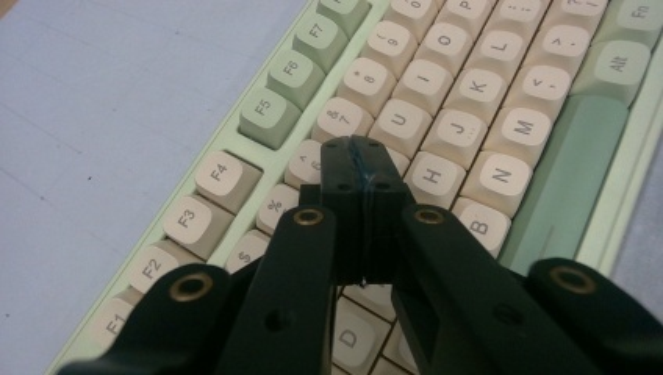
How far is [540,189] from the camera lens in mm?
105

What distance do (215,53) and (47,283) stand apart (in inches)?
5.68

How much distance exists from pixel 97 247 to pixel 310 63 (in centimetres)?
13.4

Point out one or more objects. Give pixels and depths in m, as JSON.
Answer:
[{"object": "keyboard", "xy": [485, 117], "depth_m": 0.116}]

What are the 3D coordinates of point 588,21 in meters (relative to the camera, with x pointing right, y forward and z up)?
(0.091, 0.120, 0.059)

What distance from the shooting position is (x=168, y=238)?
11.5 centimetres

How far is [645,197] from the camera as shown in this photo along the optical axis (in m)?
0.123

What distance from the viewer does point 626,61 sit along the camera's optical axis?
0.369 ft

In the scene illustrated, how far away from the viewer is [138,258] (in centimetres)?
11.0

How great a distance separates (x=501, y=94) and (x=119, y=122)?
0.192 m

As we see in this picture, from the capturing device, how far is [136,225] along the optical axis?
0.163m

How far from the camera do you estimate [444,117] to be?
0.117 meters

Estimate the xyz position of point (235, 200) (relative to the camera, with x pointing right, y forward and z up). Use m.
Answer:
(-0.034, 0.118, -0.004)

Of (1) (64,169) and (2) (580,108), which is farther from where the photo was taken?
(1) (64,169)

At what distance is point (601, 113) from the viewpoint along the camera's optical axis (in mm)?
109

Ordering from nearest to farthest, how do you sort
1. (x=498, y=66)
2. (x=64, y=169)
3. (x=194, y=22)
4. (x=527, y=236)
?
1. (x=527, y=236)
2. (x=498, y=66)
3. (x=64, y=169)
4. (x=194, y=22)

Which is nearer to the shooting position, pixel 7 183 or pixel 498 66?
pixel 498 66

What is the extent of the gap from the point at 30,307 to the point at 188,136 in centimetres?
10.8
